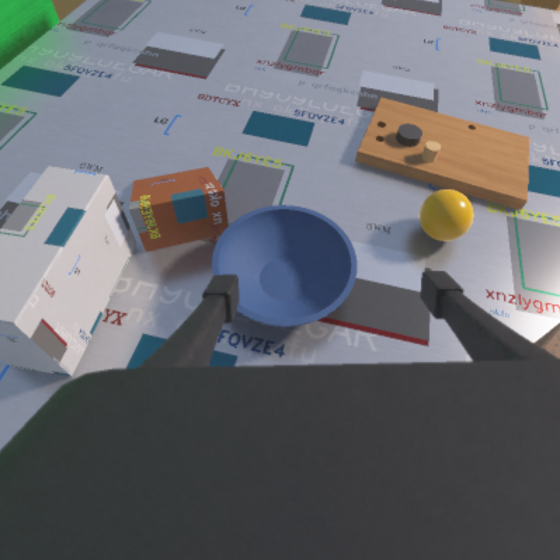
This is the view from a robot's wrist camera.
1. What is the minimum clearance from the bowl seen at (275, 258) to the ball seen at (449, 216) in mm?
56
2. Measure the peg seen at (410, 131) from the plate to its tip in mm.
8
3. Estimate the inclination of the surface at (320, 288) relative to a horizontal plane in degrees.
32
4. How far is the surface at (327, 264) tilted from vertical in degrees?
55
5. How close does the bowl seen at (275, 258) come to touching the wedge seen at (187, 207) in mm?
10
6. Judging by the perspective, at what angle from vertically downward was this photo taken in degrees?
32
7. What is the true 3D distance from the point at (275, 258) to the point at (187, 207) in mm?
63
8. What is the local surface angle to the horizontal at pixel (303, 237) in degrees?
37
